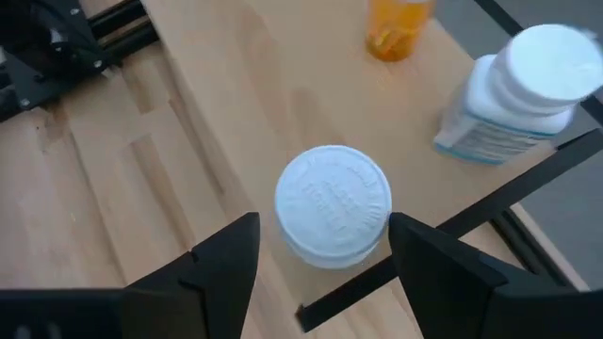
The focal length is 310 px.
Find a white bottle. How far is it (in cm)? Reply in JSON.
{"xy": [529, 84], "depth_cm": 13.4}
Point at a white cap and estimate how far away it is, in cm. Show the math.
Position in the image: (334, 194)
Opposite edges: (275, 207), (391, 207)
Size in pixels = 391 - 275 = 116 px
True size ≈ 4.3 cm
Depth = focal length × true size / size in pixels = 310 × 4.3 / 116 = 11.5 cm
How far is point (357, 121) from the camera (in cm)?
22.5
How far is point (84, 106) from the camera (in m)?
0.424
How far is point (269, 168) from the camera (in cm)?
22.0
